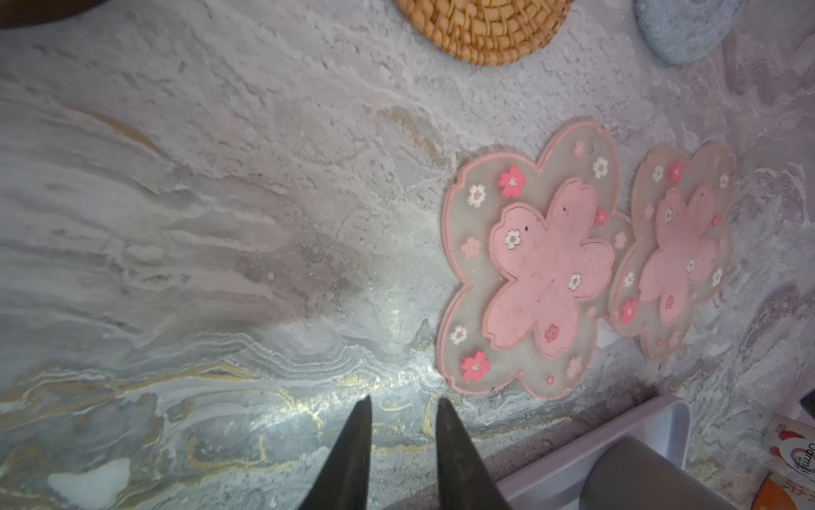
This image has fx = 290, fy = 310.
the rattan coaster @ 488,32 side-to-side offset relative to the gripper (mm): right by 37
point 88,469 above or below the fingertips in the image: below
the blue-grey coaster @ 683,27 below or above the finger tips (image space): above
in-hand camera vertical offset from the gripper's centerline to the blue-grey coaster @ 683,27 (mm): up by 120
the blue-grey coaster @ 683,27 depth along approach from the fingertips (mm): 134
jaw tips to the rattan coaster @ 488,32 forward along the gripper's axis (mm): 84
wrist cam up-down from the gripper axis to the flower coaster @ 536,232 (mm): up by 26
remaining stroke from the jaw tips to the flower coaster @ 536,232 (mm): 79
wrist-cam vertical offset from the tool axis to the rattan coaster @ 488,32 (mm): up by 110
